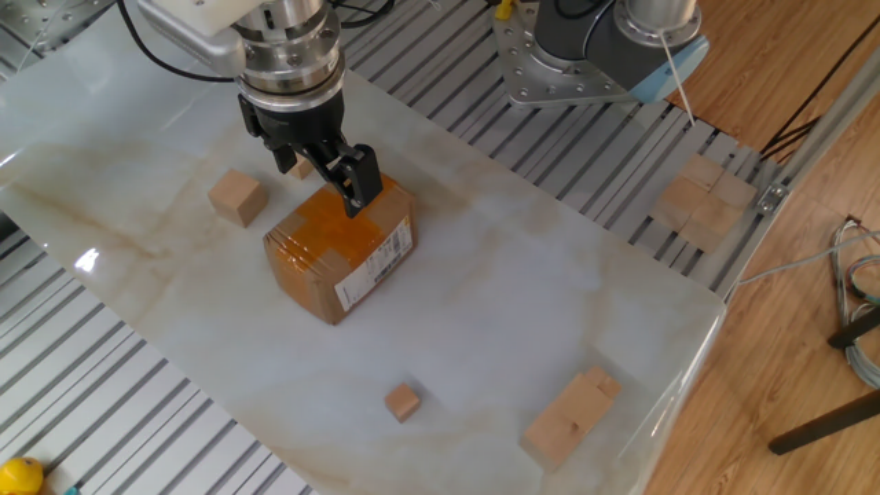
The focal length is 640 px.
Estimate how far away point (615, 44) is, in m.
0.876
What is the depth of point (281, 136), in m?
0.526
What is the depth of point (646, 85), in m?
0.873
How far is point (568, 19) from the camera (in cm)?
92.4
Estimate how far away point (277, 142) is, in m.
0.590
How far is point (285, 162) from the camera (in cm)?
64.9
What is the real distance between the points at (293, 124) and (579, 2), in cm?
55.8
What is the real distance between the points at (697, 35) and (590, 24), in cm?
14.6
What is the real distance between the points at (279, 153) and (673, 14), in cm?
51.3
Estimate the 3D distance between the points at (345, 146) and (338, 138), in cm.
1.2
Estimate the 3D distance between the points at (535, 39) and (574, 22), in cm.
10.6
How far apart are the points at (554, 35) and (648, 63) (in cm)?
16.8
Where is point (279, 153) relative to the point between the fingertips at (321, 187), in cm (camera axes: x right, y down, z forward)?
-3.8, -3.3, -1.6
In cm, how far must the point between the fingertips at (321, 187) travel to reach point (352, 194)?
7.3
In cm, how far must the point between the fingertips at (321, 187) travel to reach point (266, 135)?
7.4
